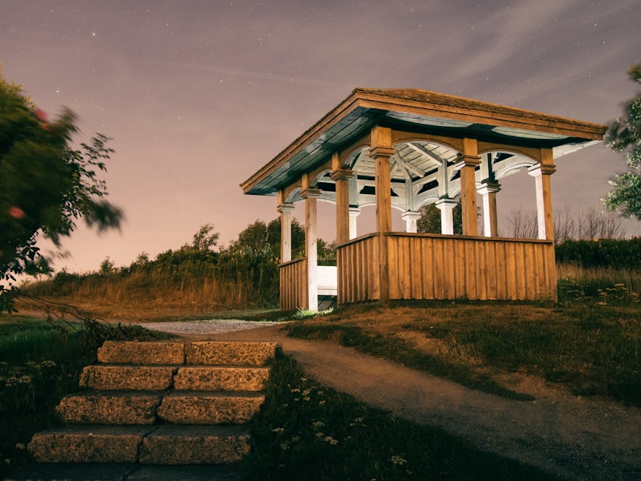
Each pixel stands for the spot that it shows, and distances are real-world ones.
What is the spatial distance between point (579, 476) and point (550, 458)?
11.7 inches

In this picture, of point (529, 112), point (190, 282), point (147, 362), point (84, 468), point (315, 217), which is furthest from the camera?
point (190, 282)

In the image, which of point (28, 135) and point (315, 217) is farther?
point (315, 217)

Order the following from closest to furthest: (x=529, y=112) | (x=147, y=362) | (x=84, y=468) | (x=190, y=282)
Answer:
(x=84, y=468), (x=147, y=362), (x=529, y=112), (x=190, y=282)

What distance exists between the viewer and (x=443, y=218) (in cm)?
1371

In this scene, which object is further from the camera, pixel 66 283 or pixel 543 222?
pixel 66 283

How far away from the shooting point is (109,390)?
18.1 feet

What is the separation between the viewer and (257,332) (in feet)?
31.7

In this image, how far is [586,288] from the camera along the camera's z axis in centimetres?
1270

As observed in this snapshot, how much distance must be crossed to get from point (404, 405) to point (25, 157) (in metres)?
3.80

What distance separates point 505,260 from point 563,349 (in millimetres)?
4896

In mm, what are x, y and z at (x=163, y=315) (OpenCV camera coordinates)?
(-4044, 1921, 14825)

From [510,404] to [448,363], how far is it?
1181 mm

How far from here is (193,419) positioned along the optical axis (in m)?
4.99

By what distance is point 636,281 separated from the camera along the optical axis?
12660mm

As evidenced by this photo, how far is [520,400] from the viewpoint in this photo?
5313mm

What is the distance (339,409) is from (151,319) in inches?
377

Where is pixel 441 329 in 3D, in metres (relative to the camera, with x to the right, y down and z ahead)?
(1.58, 1.17, 7.56)

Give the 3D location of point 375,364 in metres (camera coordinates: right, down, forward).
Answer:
(0.63, 1.42, 6.65)

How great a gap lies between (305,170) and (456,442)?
32.1 ft

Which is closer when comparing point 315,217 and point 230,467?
point 230,467

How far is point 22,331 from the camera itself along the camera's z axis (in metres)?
9.65

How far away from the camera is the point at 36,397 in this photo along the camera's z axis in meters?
5.34
